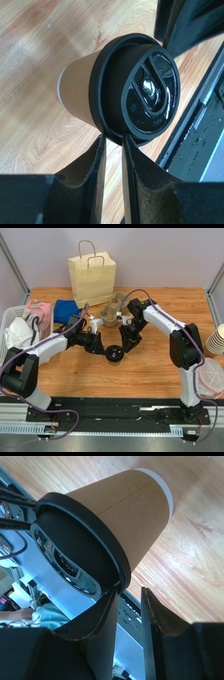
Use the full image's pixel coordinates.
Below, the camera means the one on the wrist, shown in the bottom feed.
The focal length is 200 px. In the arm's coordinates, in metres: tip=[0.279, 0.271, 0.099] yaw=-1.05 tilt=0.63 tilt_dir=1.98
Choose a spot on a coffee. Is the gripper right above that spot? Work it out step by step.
Coffee: pixel (129, 512)
Spot straight below the gripper: (181, 531)
Gap right in the image ≈ -0.018 m
Gap up in the image ≈ 0.045 m
Image right, in the arm's axes = (cos(yaw), sin(yaw)) = (cos(-1.05), sin(-1.05)) = (0.498, -0.867)
Image up, in the arm's axes = (-sin(yaw), cos(yaw)) = (0.867, 0.498)
Move = gap right × image right + gap up × image up = -0.018 × (0.498, -0.867) + 0.045 × (0.867, 0.498) = (0.030, 0.038) m
Target = tip + move = (0.279, 0.271) + (0.030, 0.038) = (0.309, 0.309) m
Length of the move = √(0.030² + 0.038²) = 0.048 m
Lined up (within 0.02 m)? 0.048 ≥ 0.02, so no
